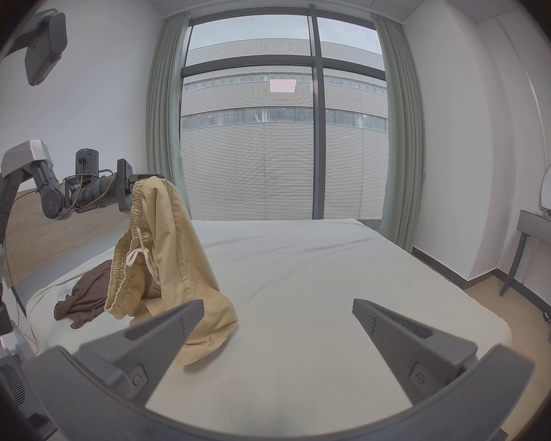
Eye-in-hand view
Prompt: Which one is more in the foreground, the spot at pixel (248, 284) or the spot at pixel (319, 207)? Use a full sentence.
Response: From the camera's viewpoint, the closer of the spot at pixel (248, 284) and the spot at pixel (319, 207) is the spot at pixel (248, 284).

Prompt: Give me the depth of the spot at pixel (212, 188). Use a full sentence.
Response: The camera sees the spot at pixel (212, 188) at a depth of 1501 mm.

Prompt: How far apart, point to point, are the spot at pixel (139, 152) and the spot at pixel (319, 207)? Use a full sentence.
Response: The Euclidean distance from the spot at pixel (139, 152) to the spot at pixel (319, 207) measures 1812 mm.

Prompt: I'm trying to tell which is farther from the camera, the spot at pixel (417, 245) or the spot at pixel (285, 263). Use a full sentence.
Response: Between the spot at pixel (285, 263) and the spot at pixel (417, 245), the one that lies farther from the camera is the spot at pixel (417, 245).

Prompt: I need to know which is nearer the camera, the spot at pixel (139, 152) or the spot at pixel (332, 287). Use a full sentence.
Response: Out of the spot at pixel (139, 152) and the spot at pixel (332, 287), closest to the camera is the spot at pixel (332, 287).

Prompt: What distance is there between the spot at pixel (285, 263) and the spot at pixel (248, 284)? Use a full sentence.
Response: A straight line from the spot at pixel (285, 263) to the spot at pixel (248, 284) would be 213 mm long.

